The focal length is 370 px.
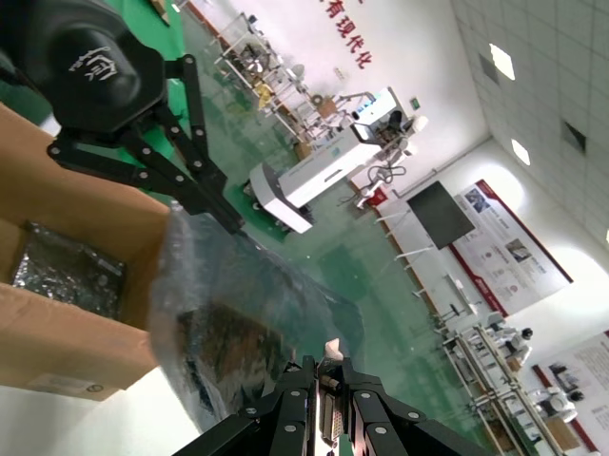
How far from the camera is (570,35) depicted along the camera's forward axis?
477.0cm

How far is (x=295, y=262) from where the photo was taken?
348.3 cm

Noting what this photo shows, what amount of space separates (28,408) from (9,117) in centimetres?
34.7

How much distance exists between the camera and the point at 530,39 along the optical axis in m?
5.617

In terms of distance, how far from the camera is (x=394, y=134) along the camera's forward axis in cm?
341.9

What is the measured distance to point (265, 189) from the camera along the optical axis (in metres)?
3.264

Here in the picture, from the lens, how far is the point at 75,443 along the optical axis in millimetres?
438

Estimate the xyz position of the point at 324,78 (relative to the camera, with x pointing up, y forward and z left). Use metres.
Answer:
(3.191, 7.787, -0.366)

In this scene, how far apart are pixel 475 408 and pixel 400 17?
292.67 inches

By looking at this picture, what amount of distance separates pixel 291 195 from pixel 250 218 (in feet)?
1.412

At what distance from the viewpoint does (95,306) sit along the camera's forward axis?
545mm

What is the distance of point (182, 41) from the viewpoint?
72.51 inches

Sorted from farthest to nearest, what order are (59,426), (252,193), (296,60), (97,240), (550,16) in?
(296,60) → (550,16) → (252,193) → (97,240) → (59,426)

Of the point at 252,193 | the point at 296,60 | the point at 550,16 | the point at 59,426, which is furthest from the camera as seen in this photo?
the point at 296,60

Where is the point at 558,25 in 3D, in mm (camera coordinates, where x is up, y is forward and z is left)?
(2707, 4850, -3310)

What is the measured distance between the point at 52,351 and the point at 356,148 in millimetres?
3008

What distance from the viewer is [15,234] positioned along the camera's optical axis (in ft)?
1.763

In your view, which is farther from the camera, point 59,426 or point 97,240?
point 97,240

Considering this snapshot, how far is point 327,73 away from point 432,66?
8.029 feet

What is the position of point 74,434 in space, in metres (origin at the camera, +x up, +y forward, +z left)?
(-0.246, 0.443, 0.278)

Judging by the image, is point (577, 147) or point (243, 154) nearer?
point (243, 154)

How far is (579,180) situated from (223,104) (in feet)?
21.948

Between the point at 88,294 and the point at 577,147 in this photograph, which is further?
the point at 577,147
